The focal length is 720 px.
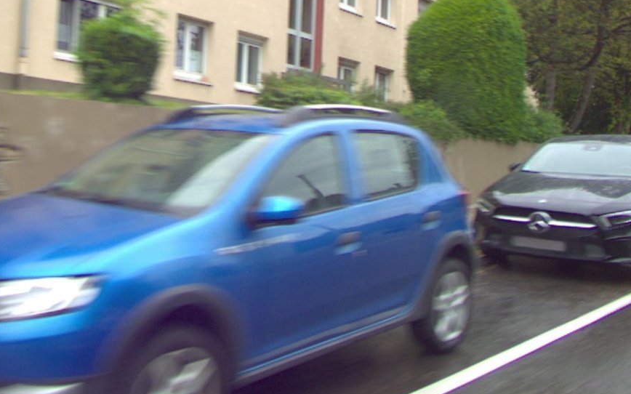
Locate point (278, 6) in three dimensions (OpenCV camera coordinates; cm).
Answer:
(-93, -469, 1848)

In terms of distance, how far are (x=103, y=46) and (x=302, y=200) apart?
3.61 m

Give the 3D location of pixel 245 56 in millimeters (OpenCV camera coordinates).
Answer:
(-1731, -3354, 17820)

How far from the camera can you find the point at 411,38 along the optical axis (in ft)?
43.4

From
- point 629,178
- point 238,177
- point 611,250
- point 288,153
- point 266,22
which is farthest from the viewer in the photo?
point 266,22

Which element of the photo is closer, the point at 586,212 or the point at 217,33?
the point at 586,212

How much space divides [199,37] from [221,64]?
979 mm

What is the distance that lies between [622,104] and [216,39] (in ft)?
39.5

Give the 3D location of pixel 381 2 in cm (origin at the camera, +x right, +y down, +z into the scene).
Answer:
(204, -593, 2333)

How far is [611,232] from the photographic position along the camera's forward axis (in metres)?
7.87

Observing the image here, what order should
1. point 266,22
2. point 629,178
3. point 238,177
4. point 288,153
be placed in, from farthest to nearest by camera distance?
1. point 266,22
2. point 629,178
3. point 288,153
4. point 238,177

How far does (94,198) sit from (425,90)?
33.0 ft

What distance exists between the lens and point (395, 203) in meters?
4.57

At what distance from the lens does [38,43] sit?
1238 cm

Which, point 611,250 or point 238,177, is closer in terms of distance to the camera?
point 238,177

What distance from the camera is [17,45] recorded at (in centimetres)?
1202

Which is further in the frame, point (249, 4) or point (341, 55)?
point (341, 55)

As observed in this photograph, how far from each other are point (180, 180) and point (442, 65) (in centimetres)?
828

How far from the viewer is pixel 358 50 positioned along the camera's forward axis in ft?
71.7

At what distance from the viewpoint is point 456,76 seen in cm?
1250

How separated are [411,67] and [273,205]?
30.1 feet

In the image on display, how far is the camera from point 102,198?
368 cm

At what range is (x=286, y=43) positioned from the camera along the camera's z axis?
18.8 metres
